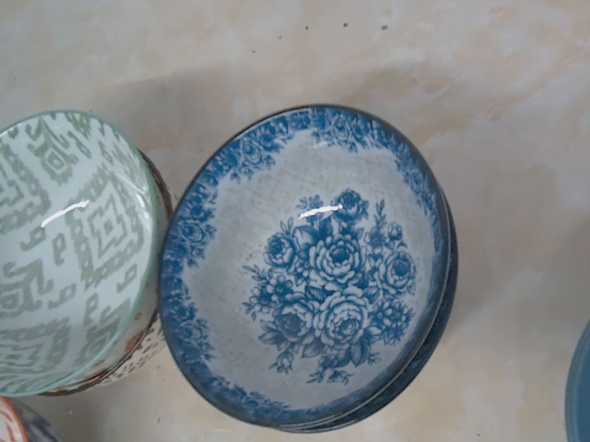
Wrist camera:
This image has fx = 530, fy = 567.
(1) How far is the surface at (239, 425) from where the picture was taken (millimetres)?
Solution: Close to 262 mm.
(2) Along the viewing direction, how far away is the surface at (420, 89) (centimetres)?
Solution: Around 27.5 cm.
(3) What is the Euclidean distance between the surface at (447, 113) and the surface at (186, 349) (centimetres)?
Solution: I'd say 16.2 cm.
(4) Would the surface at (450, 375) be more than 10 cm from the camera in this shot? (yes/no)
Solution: yes
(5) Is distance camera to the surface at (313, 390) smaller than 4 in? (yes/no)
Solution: no
